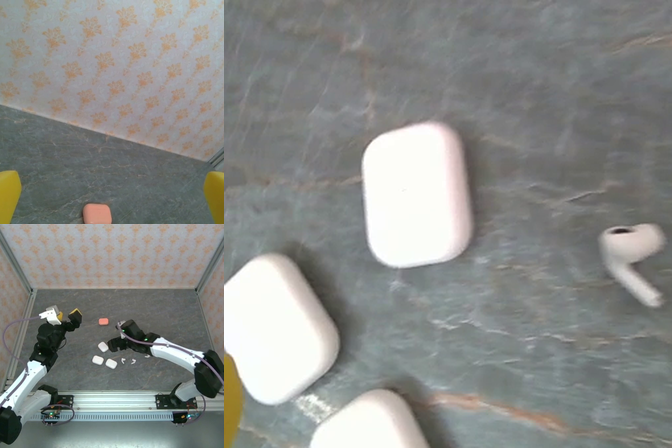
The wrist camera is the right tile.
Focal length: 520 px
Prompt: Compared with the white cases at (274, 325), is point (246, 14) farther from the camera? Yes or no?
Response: yes

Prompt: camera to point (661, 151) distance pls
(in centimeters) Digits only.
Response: 20.3

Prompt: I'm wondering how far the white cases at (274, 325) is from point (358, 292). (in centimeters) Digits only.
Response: 3.6

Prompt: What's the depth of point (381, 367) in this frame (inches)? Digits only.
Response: 8.9

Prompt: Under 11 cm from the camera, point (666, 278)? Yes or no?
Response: no

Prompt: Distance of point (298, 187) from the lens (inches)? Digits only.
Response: 9.9

